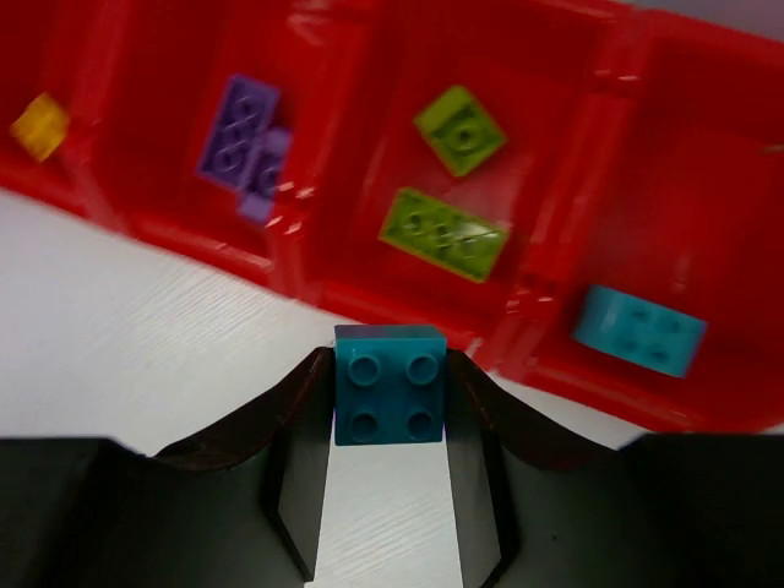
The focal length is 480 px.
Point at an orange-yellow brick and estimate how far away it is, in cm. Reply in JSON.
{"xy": [41, 126], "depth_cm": 30.5}
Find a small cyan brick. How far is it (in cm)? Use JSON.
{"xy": [390, 390], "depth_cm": 13.6}
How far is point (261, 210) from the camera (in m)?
0.287
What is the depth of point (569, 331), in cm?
26.3
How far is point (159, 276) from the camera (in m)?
0.325
